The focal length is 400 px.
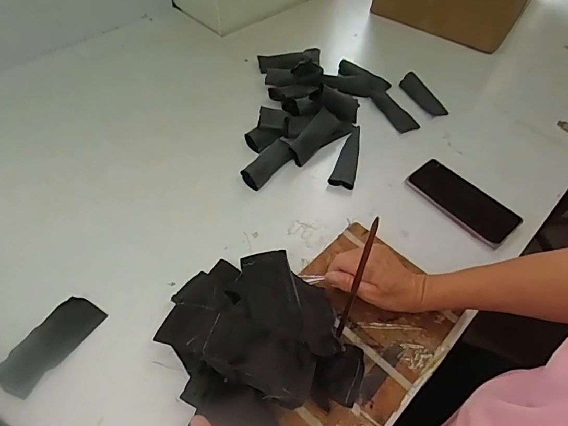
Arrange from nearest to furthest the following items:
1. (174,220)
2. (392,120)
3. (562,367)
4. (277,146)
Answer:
(562,367)
(174,220)
(277,146)
(392,120)

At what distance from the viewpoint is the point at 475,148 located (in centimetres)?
68.6

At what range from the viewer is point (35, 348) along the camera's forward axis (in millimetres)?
442

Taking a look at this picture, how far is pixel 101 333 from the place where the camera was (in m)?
0.460

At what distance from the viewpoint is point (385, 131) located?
2.274 ft

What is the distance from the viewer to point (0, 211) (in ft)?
1.827

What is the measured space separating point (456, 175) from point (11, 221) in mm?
657

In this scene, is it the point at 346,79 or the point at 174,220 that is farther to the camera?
the point at 346,79

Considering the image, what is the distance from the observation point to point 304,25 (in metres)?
0.896

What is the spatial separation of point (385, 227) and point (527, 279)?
201 mm

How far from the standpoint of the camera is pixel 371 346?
0.453 m

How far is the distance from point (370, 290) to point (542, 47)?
0.780 m

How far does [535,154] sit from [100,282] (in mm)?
716

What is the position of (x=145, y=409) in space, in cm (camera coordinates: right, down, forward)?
(-14.3, 20.4, 41.3)

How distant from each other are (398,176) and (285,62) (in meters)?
0.323

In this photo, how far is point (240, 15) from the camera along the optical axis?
1.194 m

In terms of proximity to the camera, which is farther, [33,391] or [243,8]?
[243,8]

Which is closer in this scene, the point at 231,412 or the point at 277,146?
the point at 231,412

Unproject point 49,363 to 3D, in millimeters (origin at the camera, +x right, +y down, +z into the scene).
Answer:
(-256, 164, 437)

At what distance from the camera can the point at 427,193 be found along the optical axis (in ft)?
1.959

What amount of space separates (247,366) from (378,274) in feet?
0.565

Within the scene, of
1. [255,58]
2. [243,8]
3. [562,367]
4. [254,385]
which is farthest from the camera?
[243,8]

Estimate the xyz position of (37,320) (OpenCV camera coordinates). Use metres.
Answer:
(-0.282, 0.123, 0.458)
